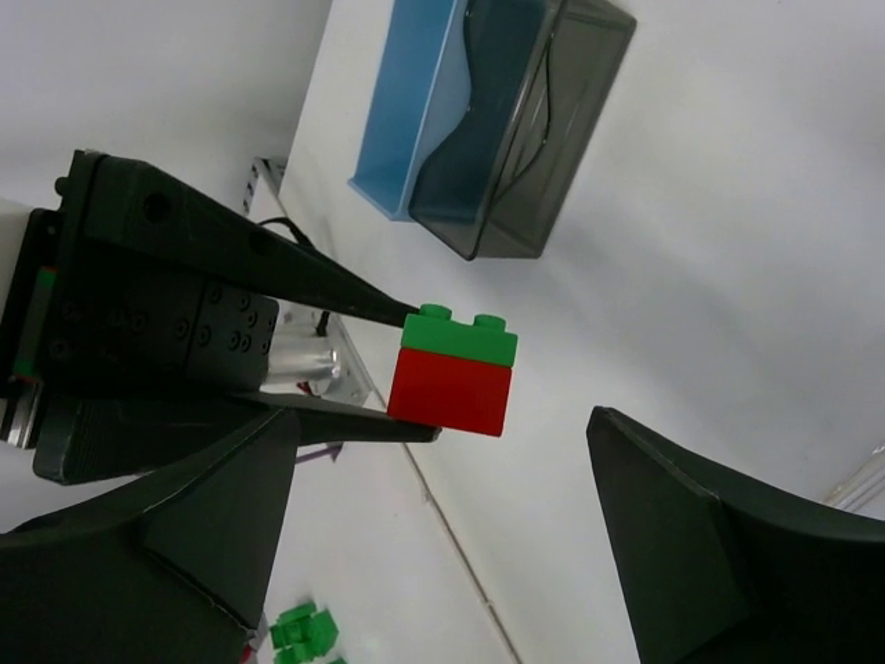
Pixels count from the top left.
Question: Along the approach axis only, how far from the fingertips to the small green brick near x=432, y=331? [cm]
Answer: Roughly 2.2 centimetres

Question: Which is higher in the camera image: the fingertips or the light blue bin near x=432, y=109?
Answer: The light blue bin near x=432, y=109

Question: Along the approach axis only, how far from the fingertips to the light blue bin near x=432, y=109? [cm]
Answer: Roughly 26.2 centimetres

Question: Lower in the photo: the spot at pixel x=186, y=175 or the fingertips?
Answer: The fingertips

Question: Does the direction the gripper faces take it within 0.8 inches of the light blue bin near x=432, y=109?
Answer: No

